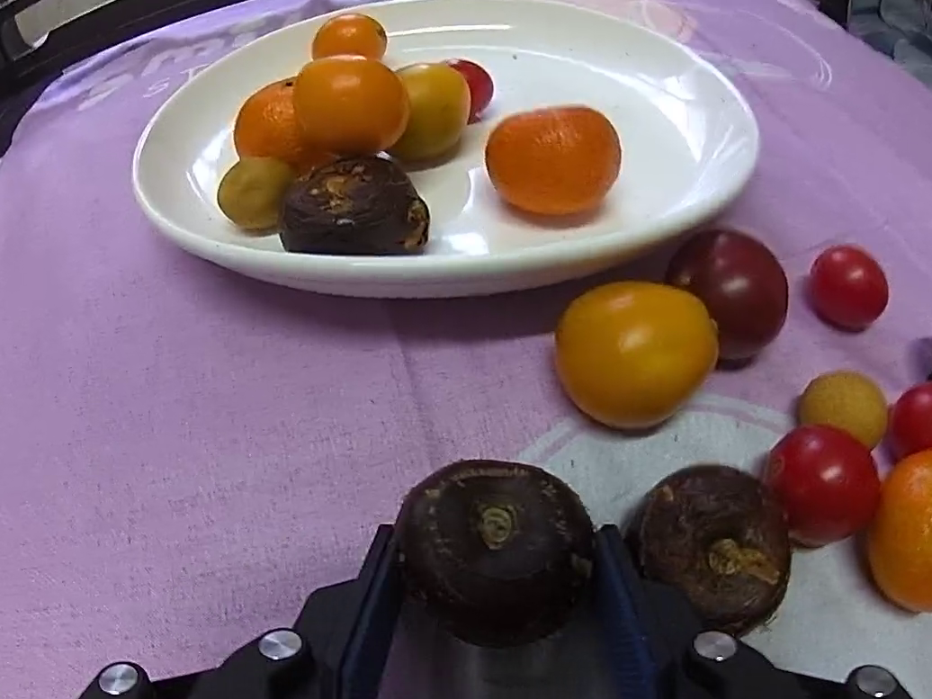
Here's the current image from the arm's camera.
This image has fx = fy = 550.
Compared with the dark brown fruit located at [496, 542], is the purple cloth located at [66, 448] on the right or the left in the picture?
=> left
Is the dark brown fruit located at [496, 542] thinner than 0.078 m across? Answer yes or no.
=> Yes.
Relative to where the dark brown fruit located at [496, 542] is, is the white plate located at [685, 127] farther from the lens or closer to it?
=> farther
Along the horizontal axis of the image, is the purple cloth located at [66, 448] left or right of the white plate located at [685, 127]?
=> left
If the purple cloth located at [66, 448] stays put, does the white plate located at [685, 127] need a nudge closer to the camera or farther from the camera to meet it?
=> closer
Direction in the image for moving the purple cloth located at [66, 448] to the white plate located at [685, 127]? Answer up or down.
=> up
